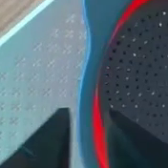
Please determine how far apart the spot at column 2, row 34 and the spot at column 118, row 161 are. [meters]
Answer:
About 0.301 meters.
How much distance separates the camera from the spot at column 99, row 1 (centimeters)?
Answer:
About 14.8 centimeters.
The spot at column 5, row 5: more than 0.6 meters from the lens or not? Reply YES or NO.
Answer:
NO.
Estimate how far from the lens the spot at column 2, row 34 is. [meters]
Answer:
About 0.358 meters.
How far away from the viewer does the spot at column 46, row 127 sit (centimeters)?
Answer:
About 8.8 centimeters.
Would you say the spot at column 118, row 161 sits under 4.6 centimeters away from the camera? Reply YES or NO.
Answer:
NO.
